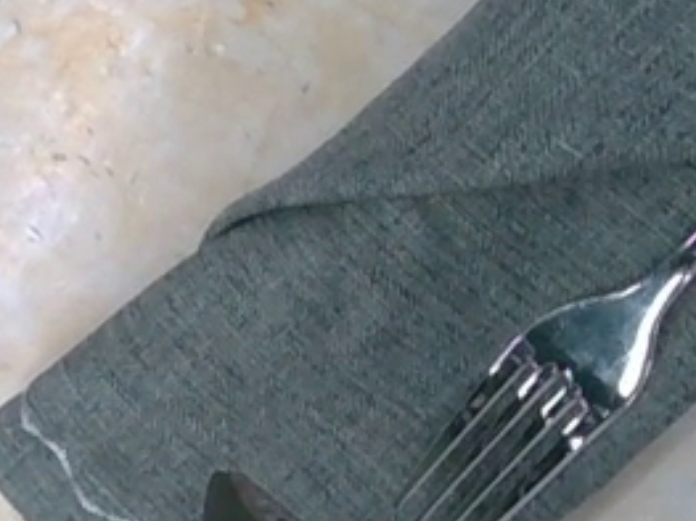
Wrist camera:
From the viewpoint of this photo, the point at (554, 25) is 22 cm away.
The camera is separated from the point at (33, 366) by 29 cm.
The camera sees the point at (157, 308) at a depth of 24 cm.
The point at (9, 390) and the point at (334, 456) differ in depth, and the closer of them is the point at (334, 456).
